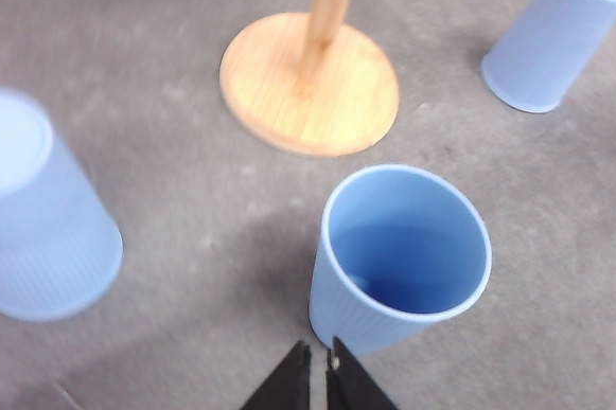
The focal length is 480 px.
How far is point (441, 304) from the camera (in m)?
0.246
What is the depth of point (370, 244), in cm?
30.2
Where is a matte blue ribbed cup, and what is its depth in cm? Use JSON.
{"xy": [403, 262], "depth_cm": 29.9}
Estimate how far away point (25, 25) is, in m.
0.389
